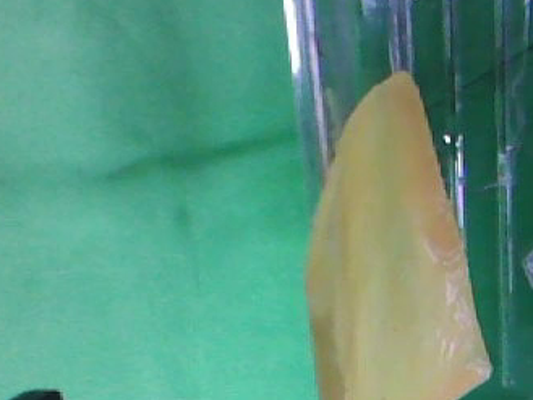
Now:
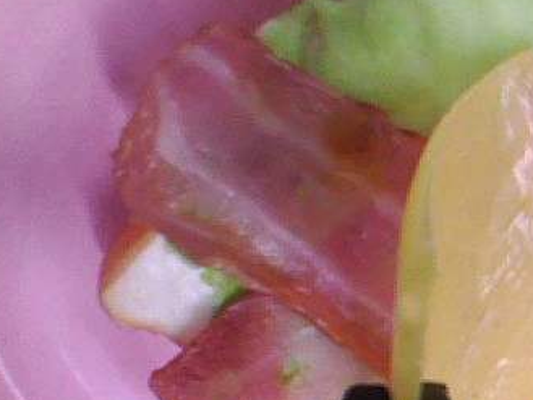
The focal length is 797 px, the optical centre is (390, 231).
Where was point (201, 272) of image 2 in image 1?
out of view
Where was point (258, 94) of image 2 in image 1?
out of view
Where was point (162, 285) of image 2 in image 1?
out of view
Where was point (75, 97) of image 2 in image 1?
out of view
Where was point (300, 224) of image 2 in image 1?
out of view
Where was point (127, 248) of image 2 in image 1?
out of view
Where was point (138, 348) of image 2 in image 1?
out of view
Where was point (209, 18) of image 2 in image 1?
out of view
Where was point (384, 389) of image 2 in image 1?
on the gripper
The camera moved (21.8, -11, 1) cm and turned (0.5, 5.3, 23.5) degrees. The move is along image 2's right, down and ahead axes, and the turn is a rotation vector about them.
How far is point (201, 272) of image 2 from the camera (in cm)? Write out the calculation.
In image 1: out of view, so can't triangulate
Estimated depth ≈ 16.3 cm
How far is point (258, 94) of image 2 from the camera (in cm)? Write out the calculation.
In image 1: out of view, so can't triangulate
Estimated depth ≈ 14.7 cm
